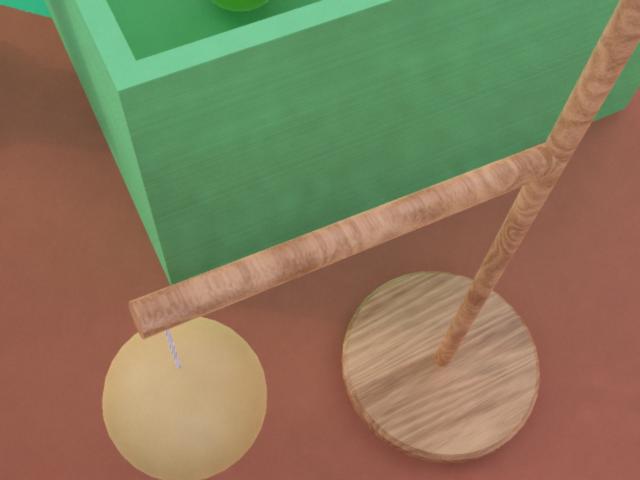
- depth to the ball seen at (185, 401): 11 inches
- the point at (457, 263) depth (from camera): 22 inches
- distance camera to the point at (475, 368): 20 inches
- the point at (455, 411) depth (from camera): 20 inches
